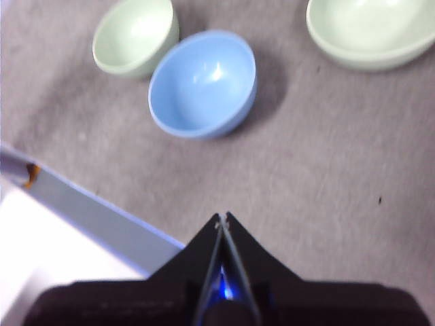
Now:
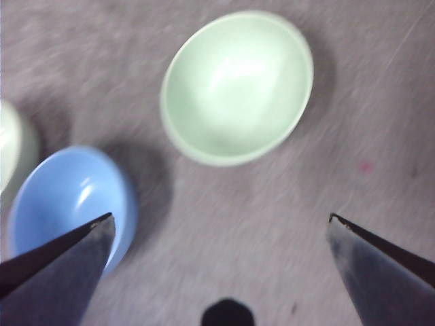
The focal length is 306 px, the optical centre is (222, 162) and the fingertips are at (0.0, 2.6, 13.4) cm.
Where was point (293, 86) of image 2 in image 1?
out of view
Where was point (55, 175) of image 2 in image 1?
[195, 55]
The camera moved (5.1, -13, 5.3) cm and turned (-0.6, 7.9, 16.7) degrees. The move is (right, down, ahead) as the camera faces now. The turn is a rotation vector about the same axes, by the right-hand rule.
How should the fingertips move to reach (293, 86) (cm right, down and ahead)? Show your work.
Match in image 1: out of view, so can't triangulate
Depth: about 27.9 cm
Right of the camera = (x - centre x) * depth / focal length = (293 - 222) * 27.9 / 306 = 6.5 cm
Down from the camera = (y - centre y) * depth / focal length = (86 - 162) * 27.9 / 306 = -6.9 cm
From the fingertips = (right, down, depth) - fingertips = (6.5, -6.9, 27.9) - (0.0, 2.6, 13.4) = (6.5, -9.5, 14.5) cm
Between the fingers? no
